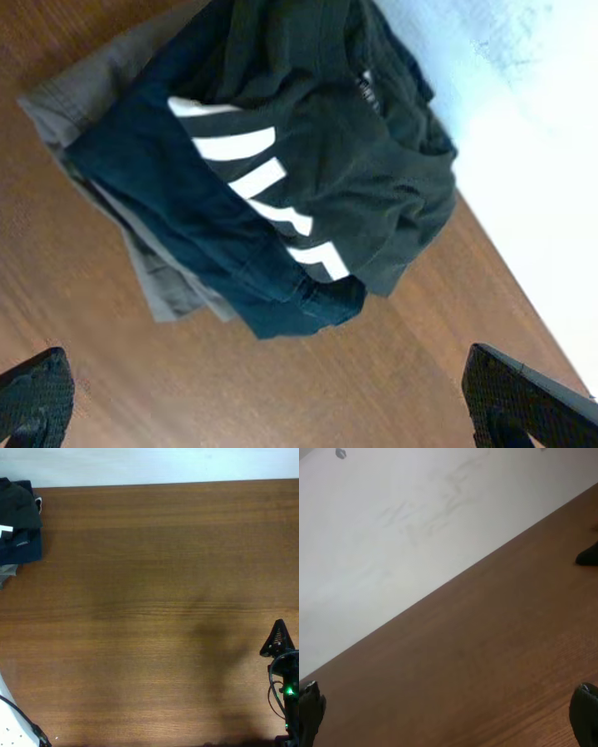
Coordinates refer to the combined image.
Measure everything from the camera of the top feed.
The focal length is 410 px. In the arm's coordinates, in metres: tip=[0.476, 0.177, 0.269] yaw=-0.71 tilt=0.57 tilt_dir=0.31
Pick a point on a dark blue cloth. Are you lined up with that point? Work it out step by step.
Dark blue cloth: at (171, 211)
Where the gripper would land: (173, 272)
Offset right in the picture ≈ -0.006 m
Offset up in the picture ≈ 0.047 m
Picture right, in the arm's axes = (cos(yaw), sin(yaw)) = (cos(-0.71), sin(-0.71)) = (0.758, -0.652)
Picture up, in the arm's axes = (-sin(yaw), cos(yaw)) = (0.652, 0.758)
Move = offset right * picture right + offset up * picture up = -0.006 * (0.758, -0.652) + 0.047 * (0.652, 0.758) = (0.026, 0.040) m
Goal = tip + move = (0.476, 0.177) + (0.026, 0.040) = (0.502, 0.217) m
Distance to move = sqrt(0.026^2 + 0.040^2) = 0.048 m
Lined up (within 0.02 m)? 0.048 >= 0.02, so no
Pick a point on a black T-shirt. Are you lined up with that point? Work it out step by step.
Black T-shirt: at (370, 150)
Where the gripper would land: (173, 272)
Offset right in the picture ≈ 0.122 m
Offset up in the picture ≈ 0.090 m
Picture right, in the arm's axes = (cos(yaw), sin(yaw)) = (cos(-0.71), sin(-0.71)) = (0.758, -0.652)
Picture up, in the arm's axes = (-sin(yaw), cos(yaw)) = (0.652, 0.758)
Move = offset right * picture right + offset up * picture up = 0.122 * (0.758, -0.652) + 0.090 * (0.652, 0.758) = (0.151, -0.011) m
Goal = tip + move = (0.476, 0.177) + (0.151, -0.011) = (0.627, 0.166) m
Distance to move = sqrt(0.151^2 + (-0.011)^2) = 0.151 m
Lined up (within 0.02 m)? 0.151 >= 0.02, so no
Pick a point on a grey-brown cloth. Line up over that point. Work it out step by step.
Grey-brown cloth: at (108, 75)
Where the gripper would land: (173, 272)
Offset right in the picture ≈ -0.052 m
Offset up in the picture ≈ 0.152 m
Picture right, in the arm's axes = (cos(yaw), sin(yaw)) = (cos(-0.71), sin(-0.71)) = (0.758, -0.652)
Picture up, in the arm's axes = (-sin(yaw), cos(yaw)) = (0.652, 0.758)
Move = offset right * picture right + offset up * picture up = -0.052 * (0.758, -0.652) + 0.152 * (0.652, 0.758) = (0.060, 0.149) m
Goal = tip + move = (0.476, 0.177) + (0.060, 0.149) = (0.536, 0.326) m
Distance to move = sqrt(0.060^2 + 0.149^2) = 0.161 m
Lined up to begin with (within 0.02 m)? 0.161 >= 0.02, so no
